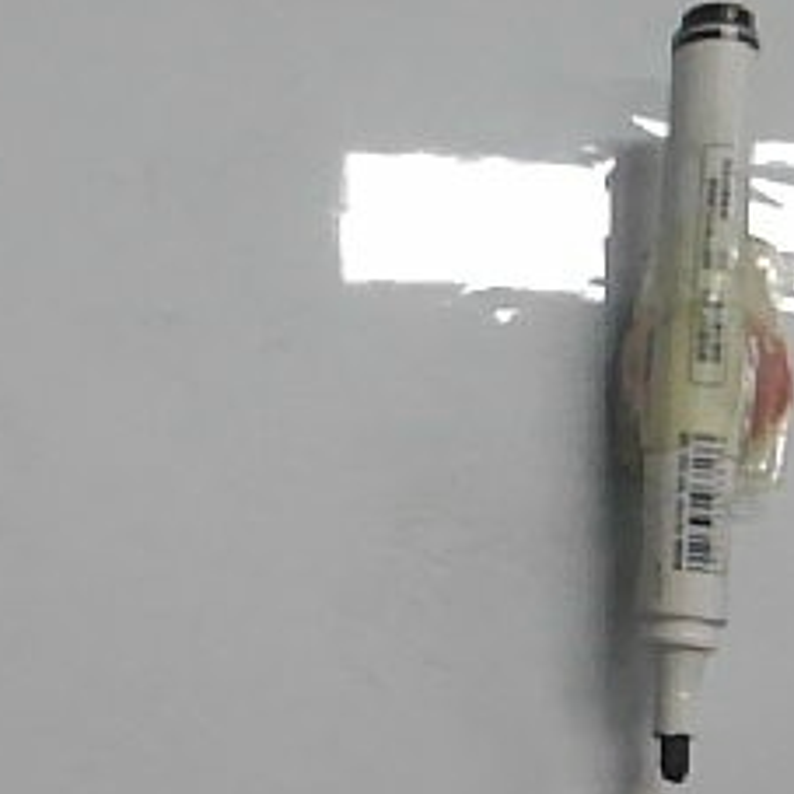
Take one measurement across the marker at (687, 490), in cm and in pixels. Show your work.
Actual size: about 13.5 cm
Endpoints: (662, 773), (732, 3)
Size in the image = sqrt((732 - 662)^2 + (773 - 3)^2) = 773 px
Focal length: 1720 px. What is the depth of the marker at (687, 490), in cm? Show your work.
Distance = focal length * actual size / size in the image = 1720 * 13.5 / 773 = 30.0 cm
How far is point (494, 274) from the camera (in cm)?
32.3
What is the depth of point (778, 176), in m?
0.331
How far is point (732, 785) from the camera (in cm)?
29.5
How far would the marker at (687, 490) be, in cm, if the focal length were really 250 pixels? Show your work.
Distance = focal length * actual size / size in the image = 250 * 13.5 / 773 = 4.4 cm
